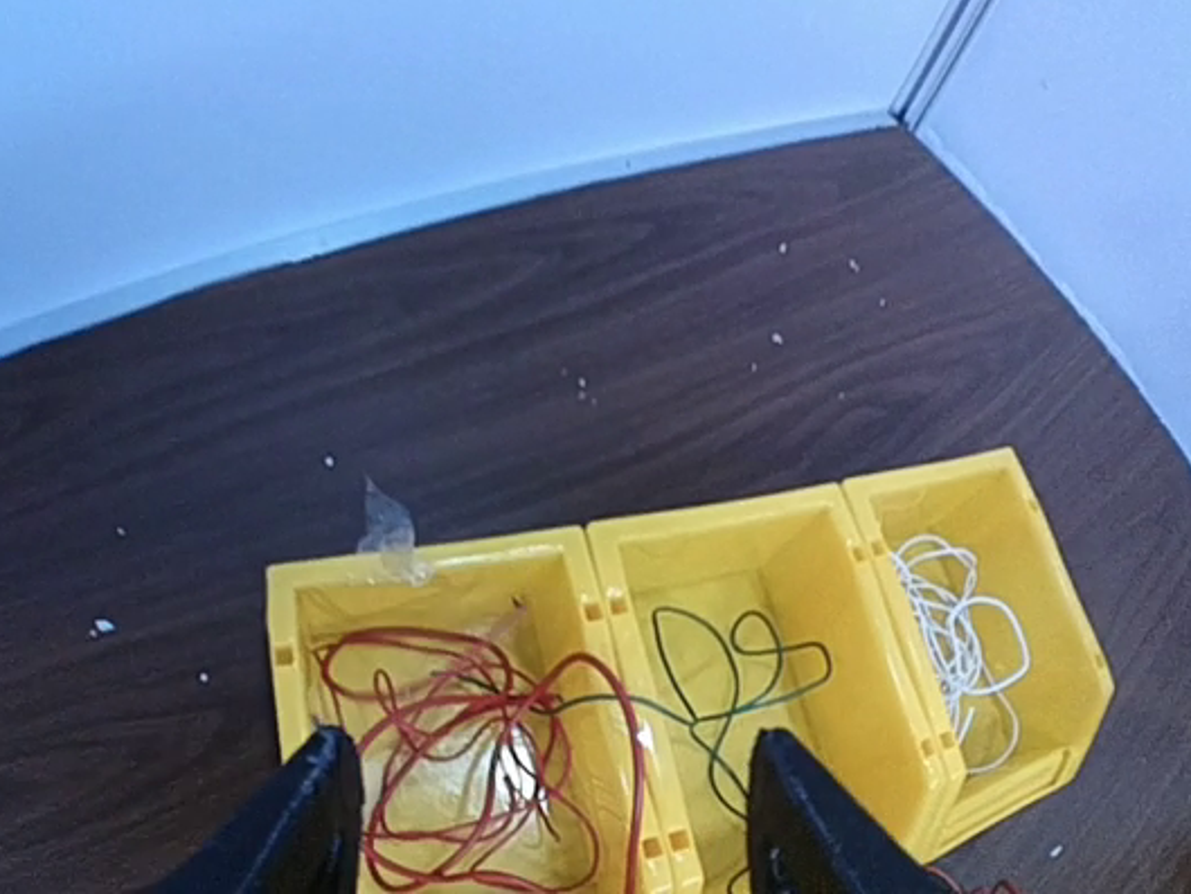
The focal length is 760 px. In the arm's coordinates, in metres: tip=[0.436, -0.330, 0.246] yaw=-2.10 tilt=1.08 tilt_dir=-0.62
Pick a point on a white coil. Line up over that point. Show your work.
White coil: at (960, 627)
Where the gripper would land: (458, 833)
Gap right in the image ≈ 0.267 m
Gap up in the image ≈ 0.096 m
Image right, in the arm's axes = (cos(yaw), sin(yaw)) = (cos(-2.10), sin(-2.10)) = (-0.505, -0.863)
Image up, in the arm's axes = (-sin(yaw), cos(yaw)) = (0.863, -0.505)
Move = gap right × image right + gap up × image up = 0.267 × (-0.505, -0.863) + 0.096 × (0.863, -0.505) = (-0.052, -0.279) m
New position = tip + move = (0.436, -0.330) + (-0.052, -0.279) = (0.384, -0.609) m
Distance to move = √((-0.052)² + (-0.279)²) = 0.284 m
Lined up before moving (within 0.02 m)? 0.284 ≥ 0.02, so no
